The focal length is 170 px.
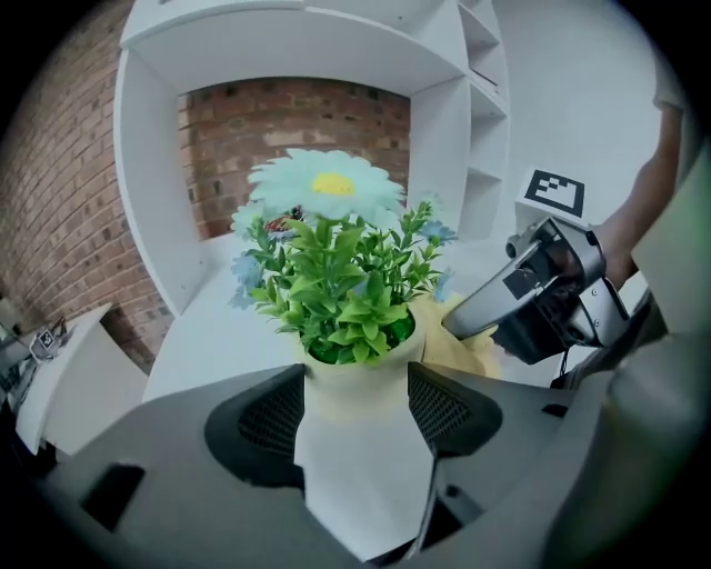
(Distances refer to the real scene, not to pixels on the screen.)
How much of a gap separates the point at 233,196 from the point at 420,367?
0.61 m

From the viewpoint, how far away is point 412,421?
129 millimetres

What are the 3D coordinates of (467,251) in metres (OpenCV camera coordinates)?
(0.350, -0.100, 0.470)

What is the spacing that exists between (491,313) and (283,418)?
0.15 m

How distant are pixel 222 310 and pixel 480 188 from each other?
2.981ft

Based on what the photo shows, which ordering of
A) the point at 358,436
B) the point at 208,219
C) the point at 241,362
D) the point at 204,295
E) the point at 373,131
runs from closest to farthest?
the point at 358,436, the point at 241,362, the point at 204,295, the point at 208,219, the point at 373,131

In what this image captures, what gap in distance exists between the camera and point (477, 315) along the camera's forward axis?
116 mm

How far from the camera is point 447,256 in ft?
1.42

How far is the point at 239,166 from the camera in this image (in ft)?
1.24

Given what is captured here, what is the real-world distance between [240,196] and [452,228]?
0.66 metres

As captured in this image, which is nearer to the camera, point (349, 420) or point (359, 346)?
point (359, 346)

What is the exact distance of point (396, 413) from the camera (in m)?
0.14

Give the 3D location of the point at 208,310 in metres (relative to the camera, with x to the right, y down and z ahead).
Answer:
(-0.281, 0.052, 0.255)

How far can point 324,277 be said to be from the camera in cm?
7.9

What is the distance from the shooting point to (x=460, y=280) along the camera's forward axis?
1.083 ft

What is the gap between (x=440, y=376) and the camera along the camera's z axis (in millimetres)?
68

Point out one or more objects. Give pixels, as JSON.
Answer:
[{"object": "flower pot", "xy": [356, 372]}]

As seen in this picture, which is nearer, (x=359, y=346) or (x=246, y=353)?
(x=359, y=346)
